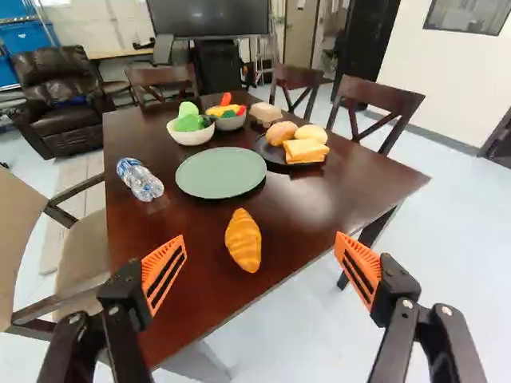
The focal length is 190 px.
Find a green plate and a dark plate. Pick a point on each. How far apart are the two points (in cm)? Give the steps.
Green plate: at (221, 172), depth ~ 55.1 cm
Dark plate: at (275, 155), depth ~ 63.2 cm
Difference in the image plane ~ 17.6 cm
Depth difference = 63.2 - 55.1 = 8.1 cm
Total distance = sqrt(difference in the image plane**2 + depth difference**2) = sqrt(17.6**2 + 8.1**2) = 19.4 cm
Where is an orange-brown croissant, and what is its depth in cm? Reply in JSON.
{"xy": [243, 242], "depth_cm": 33.4}
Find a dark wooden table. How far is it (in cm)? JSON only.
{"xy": [299, 215], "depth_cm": 43.6}
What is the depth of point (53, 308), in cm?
43.9
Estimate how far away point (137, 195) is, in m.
0.45
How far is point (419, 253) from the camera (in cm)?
112.8
